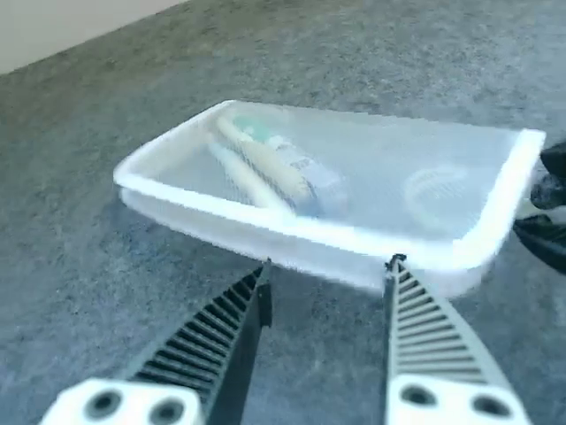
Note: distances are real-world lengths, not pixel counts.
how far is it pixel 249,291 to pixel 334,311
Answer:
124 millimetres
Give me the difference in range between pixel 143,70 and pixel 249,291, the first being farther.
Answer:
267 millimetres
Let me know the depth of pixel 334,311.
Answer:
232 millimetres
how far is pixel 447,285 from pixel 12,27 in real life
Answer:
463 millimetres
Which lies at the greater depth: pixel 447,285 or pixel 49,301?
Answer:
Pixel 49,301
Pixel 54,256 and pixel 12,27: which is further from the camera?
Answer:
Pixel 12,27
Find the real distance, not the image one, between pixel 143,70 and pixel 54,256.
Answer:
200 millimetres
